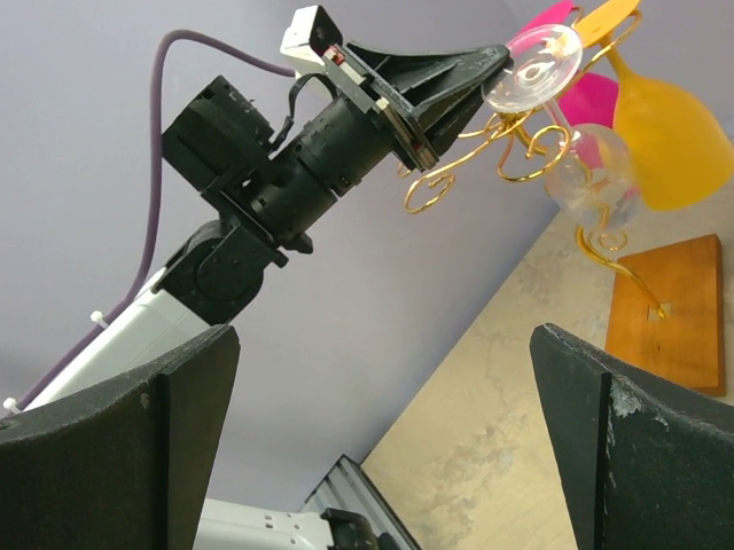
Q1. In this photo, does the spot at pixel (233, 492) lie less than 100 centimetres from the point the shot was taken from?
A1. Yep.

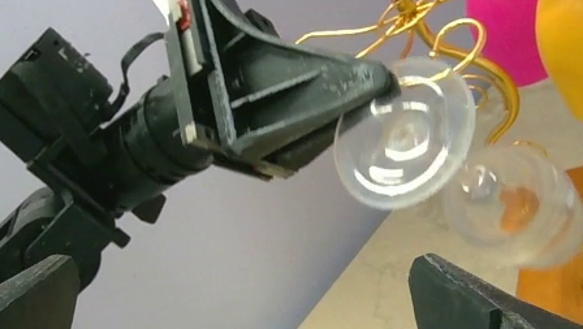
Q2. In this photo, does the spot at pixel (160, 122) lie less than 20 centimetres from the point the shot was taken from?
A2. Nope.

